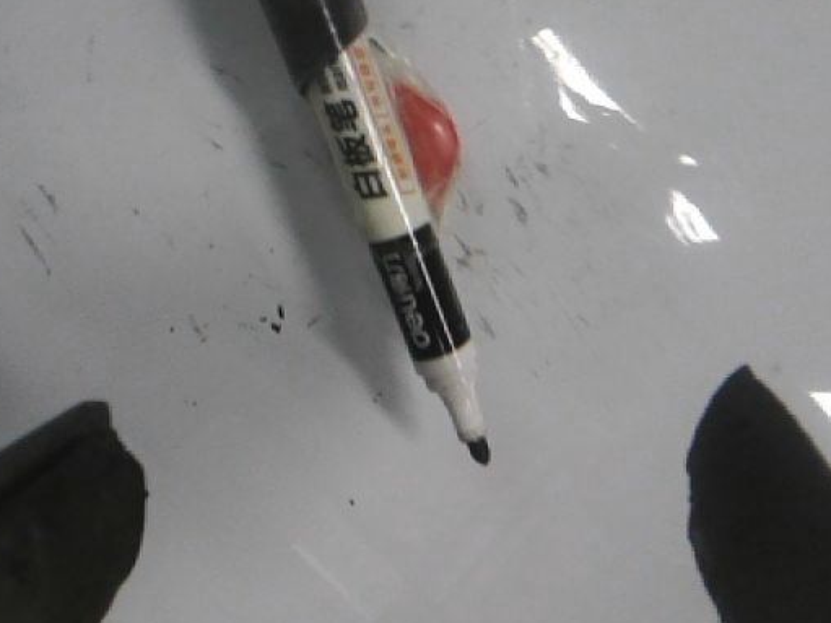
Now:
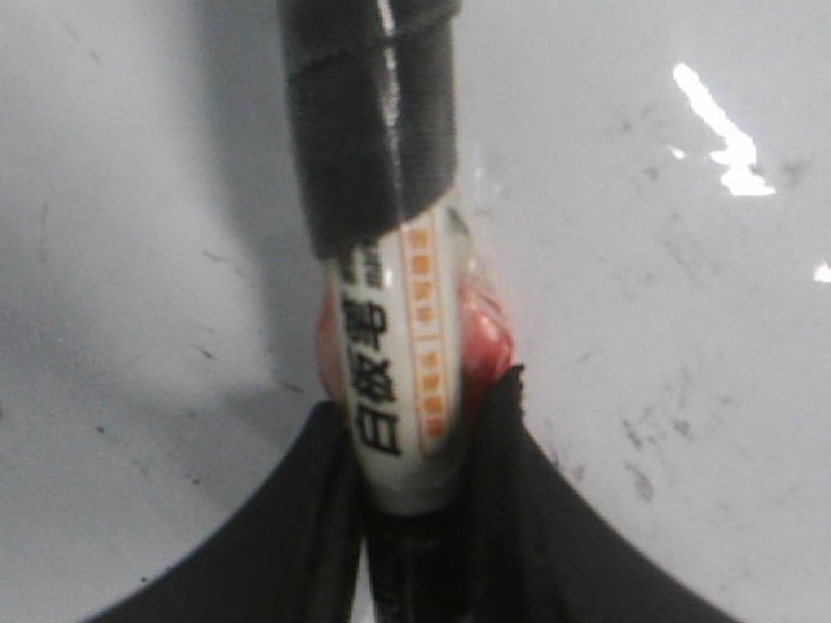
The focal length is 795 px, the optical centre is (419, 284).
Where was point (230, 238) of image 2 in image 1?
[229, 56]
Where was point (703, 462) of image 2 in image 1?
[556, 191]
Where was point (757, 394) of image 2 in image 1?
[586, 140]
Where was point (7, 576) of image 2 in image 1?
[61, 339]
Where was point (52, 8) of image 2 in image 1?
out of view
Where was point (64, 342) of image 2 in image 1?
[105, 145]
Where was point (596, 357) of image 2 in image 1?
[484, 123]
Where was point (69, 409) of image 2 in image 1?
[110, 197]
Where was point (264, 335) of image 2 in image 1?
[256, 128]
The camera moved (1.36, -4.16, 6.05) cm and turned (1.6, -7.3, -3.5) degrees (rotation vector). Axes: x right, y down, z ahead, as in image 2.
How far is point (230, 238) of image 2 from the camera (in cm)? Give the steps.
Same point in image 1: (229, 56)
Lens distortion: small
With the camera's turn undone = (229, 56) rotated by (-1.6, 7.3, 3.5) degrees = (348, 76)
Shift in y = 76 - 238 = -162 px
Pixels from centre = 76 - 284 = -208 px
Depth = (focal length × move down - pixels from centre × move ahead) / shift = (795 × (-4.16) - (-208) × 6.05) / (-162) = (-3307.2 - (-1258.4)) / (-162) = -2048.8 / (-162) = 12.6 cm
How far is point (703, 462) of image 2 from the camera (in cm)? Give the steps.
Same point in image 1: (556, 191)
Lens distortion: small
With the camera's turn undone = (556, 191) rotated by (-1.6, 7.3, 3.5) degrees = (668, 223)
Shift in y = 223 - 462 = -239 px
Pixels from centre = 223 - 284 = -61 px
Depth = (focal length × move down - pixels from centre × move ahead) / shift = (795 × (-4.16) - (-61) × 6.05) / (-239) = (-3307.2 - (-369.05)) / (-239) = -2938.15 / (-239) = 12.3 cm
